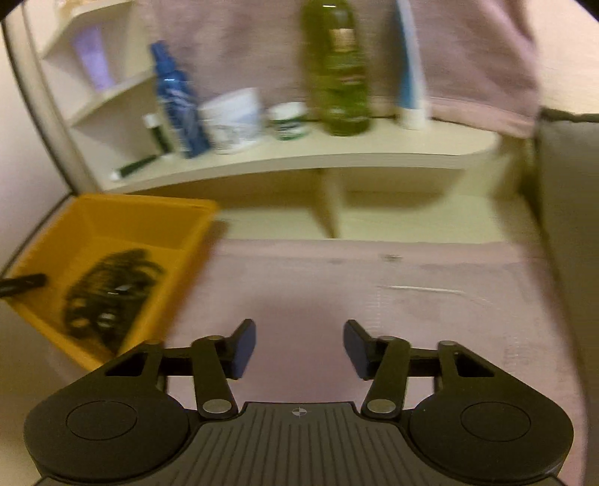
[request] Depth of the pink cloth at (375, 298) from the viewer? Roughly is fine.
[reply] 23 cm
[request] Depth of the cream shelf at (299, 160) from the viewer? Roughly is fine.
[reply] 24 cm
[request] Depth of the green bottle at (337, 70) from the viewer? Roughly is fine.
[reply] 20 cm
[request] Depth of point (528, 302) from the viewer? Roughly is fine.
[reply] 18 cm
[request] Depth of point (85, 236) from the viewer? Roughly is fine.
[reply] 36 cm
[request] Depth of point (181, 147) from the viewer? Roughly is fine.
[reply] 30 cm
